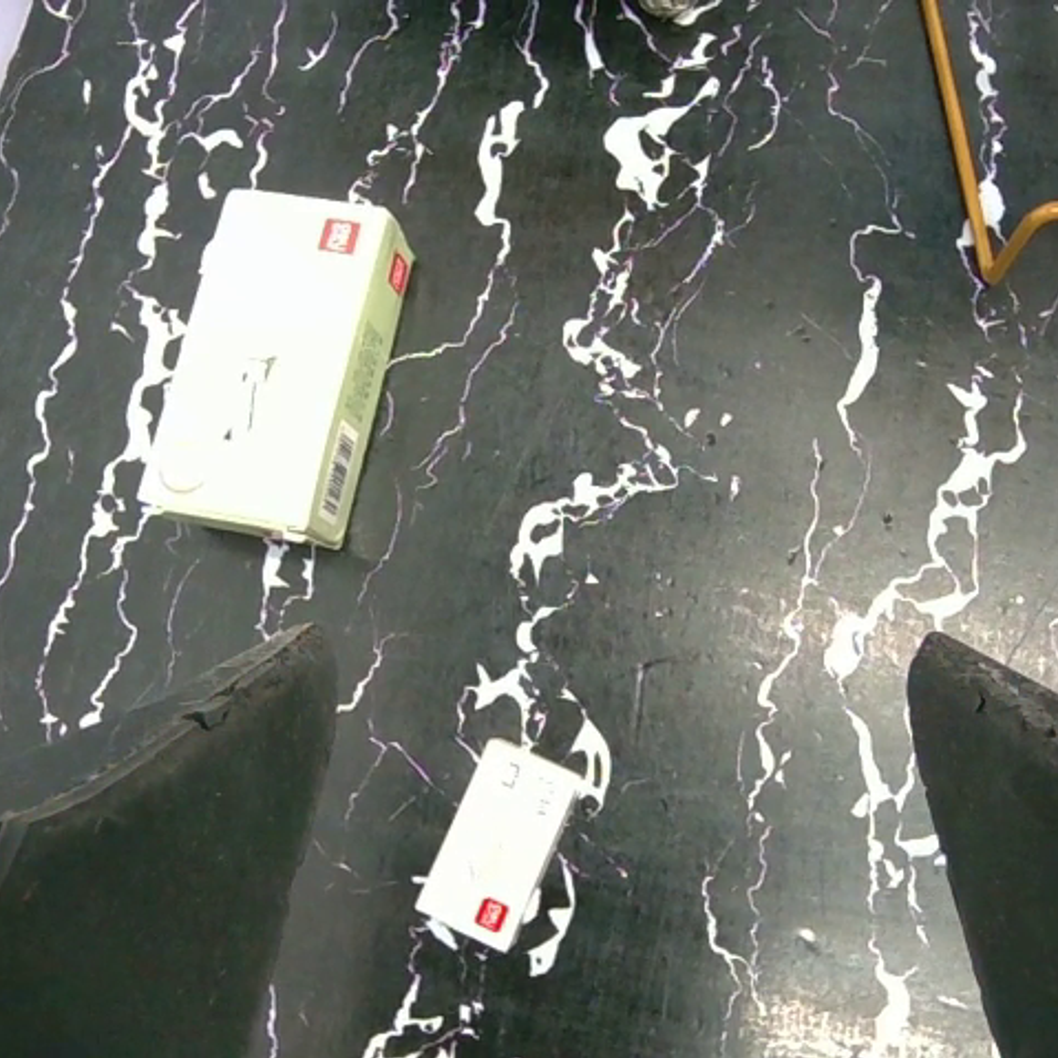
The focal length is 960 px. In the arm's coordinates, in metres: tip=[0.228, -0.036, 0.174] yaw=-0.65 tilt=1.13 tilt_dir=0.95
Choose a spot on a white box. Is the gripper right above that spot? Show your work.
White box: pixel (270, 403)
Where the gripper would land: (655, 721)
Gap right in the image ≈ -0.119 m
Gap up in the image ≈ 0.095 m
Image right, in the arm's axes = (cos(yaw), sin(yaw)) = (cos(-0.65), sin(-0.65)) = (0.796, -0.605)
Image up, in the arm's axes = (-sin(yaw), cos(yaw)) = (0.605, 0.796)
Move = gap right × image right + gap up × image up = -0.119 × (0.796, -0.605) + 0.095 × (0.605, 0.796) = (-0.037, 0.148) m
New position = tip + move = (0.228, -0.036) + (-0.037, 0.148) = (0.191, 0.112) m
Length of the move = √((-0.037)² + 0.148²) = 0.153 m
Lined up (within 0.02 m)? 0.153 ≥ 0.02, so no
